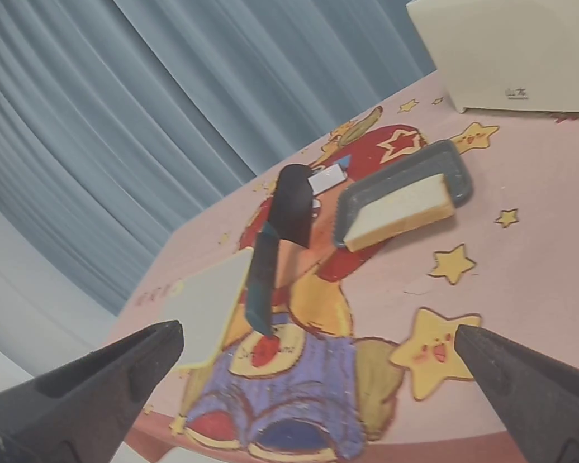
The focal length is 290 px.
| the spot at pixel <363, 105> vs the spot at pixel <252, 240> closest | the spot at pixel <252, 240> |
| the spot at pixel <69, 50> camera range | 109 centimetres |
| real distance the spot at pixel <363, 105> to the spot at pixel <69, 50> | 147 centimetres |
| point-to-point distance the spot at pixel <512, 25>–the spot at pixel <114, 191> | 203 centimetres |
| estimated depth of the spot at pixel <479, 424> | 13 centimetres |
